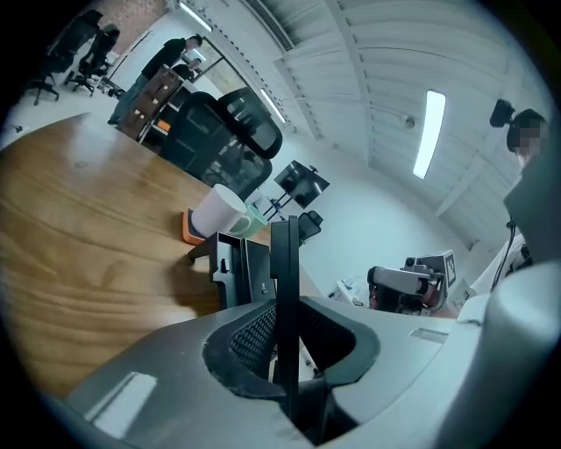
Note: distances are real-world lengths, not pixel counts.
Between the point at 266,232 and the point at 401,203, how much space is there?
100.10 inches

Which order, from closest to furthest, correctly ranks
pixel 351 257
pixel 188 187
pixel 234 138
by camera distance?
pixel 188 187 < pixel 234 138 < pixel 351 257

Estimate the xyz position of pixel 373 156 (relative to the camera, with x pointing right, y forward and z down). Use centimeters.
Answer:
(181.9, 213.7, -136.6)

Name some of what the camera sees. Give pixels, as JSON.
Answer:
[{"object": "black handset", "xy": [284, 281]}]

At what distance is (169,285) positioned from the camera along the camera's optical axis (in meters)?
0.132

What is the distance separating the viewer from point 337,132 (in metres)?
2.468

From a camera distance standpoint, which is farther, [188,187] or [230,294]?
[188,187]

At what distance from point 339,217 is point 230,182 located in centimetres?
210.2

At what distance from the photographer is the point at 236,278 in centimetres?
16.3

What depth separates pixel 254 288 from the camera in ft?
0.555

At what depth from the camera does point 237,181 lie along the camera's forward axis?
58.7 centimetres

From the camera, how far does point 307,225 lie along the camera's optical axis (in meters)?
2.237

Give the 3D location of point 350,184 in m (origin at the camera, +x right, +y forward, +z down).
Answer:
(1.337, 2.364, -0.801)

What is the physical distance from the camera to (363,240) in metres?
1.973

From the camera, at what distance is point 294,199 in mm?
2466

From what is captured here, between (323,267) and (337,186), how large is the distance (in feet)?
5.171

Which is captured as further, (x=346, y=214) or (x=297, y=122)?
(x=297, y=122)

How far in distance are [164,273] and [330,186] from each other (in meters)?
2.781
